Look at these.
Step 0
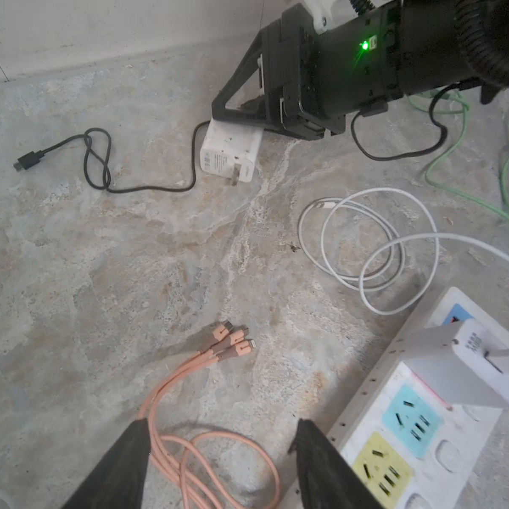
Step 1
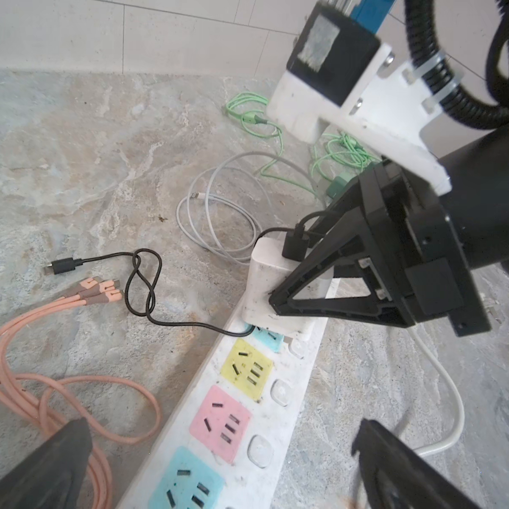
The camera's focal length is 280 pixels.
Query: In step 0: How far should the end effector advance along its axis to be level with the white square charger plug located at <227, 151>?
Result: 22.9 centimeters
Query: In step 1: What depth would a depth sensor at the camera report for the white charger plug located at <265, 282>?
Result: 19.7 centimeters
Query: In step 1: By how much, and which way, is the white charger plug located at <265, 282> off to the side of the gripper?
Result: 3.2 centimeters right
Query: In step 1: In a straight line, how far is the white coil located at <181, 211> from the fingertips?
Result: 26.5 centimeters
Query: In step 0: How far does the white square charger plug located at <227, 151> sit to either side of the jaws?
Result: 0.9 centimeters right
